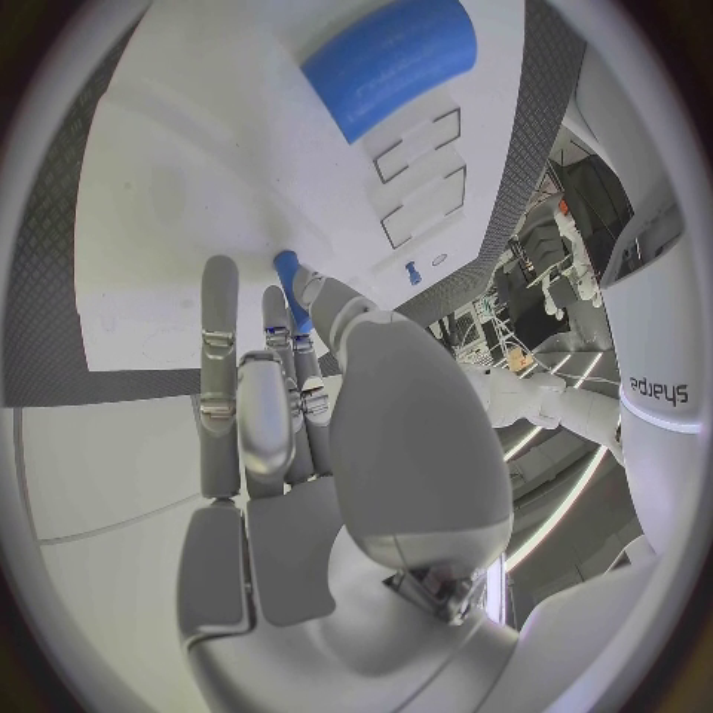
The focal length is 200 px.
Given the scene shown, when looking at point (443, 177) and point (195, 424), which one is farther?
point (195, 424)

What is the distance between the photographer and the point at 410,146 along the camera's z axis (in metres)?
0.09

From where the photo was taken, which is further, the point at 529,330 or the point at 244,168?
the point at 529,330

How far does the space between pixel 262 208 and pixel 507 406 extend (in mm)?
481

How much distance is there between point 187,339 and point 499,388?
1.695ft

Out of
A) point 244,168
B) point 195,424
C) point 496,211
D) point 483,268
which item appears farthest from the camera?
point 195,424

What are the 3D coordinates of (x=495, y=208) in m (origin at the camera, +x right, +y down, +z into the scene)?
(0.178, -0.144, 0.183)

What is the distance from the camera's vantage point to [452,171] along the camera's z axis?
9.7cm

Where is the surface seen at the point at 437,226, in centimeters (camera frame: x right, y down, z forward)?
(8.4, -9.9, 16.8)

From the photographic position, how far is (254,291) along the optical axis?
151 mm

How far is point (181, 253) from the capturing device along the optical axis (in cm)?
8.7

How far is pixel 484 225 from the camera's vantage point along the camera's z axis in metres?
0.20

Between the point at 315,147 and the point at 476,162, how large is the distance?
0.407 feet

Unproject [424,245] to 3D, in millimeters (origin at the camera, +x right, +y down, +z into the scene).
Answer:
(79, -93, 193)

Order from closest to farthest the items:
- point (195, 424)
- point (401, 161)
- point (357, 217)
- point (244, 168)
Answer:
point (244, 168) < point (401, 161) < point (357, 217) < point (195, 424)

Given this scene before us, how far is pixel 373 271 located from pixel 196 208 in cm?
16.8

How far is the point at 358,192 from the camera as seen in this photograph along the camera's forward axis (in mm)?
112

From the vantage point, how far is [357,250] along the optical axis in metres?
0.17

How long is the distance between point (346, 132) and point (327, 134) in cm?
2.3

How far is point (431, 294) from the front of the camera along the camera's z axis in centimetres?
37.8

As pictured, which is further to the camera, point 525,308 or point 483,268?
point 525,308

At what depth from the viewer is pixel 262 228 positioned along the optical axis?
10.5 centimetres

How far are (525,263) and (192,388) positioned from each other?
2.51m
